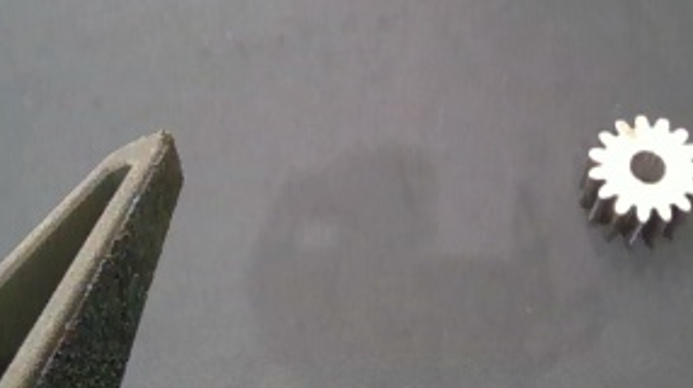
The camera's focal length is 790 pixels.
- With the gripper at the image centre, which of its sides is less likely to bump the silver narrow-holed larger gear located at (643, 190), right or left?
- Left
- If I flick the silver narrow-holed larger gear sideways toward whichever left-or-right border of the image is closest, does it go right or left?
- Right
